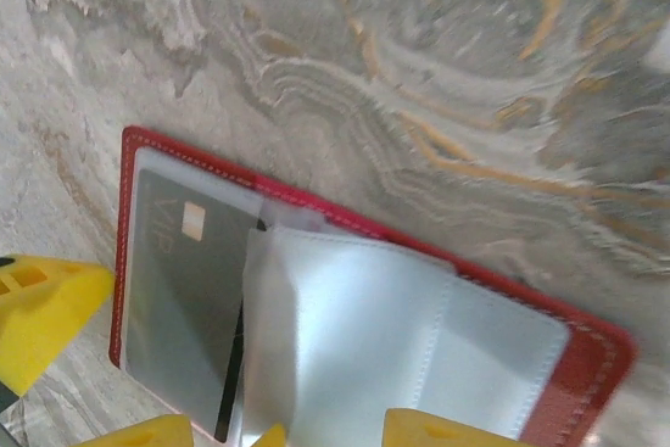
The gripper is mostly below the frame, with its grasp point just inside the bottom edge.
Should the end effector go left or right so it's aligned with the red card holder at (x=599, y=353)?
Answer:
Right.
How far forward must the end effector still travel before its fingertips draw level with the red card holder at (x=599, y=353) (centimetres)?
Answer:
1.2 cm.
